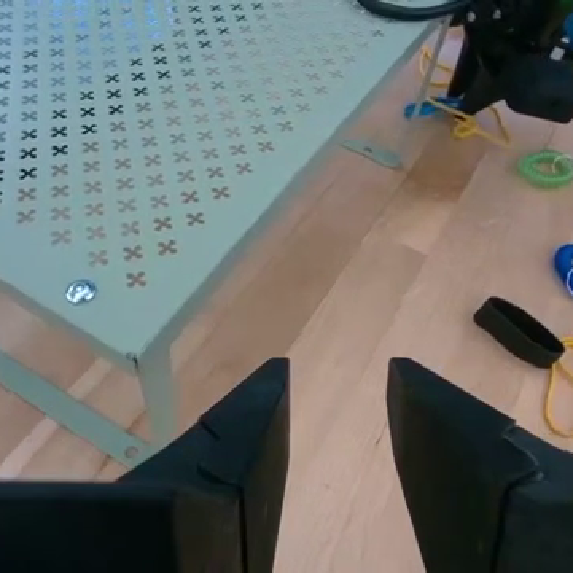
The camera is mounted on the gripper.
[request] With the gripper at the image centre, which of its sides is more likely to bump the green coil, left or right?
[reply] Right
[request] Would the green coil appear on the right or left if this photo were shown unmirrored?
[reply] Right
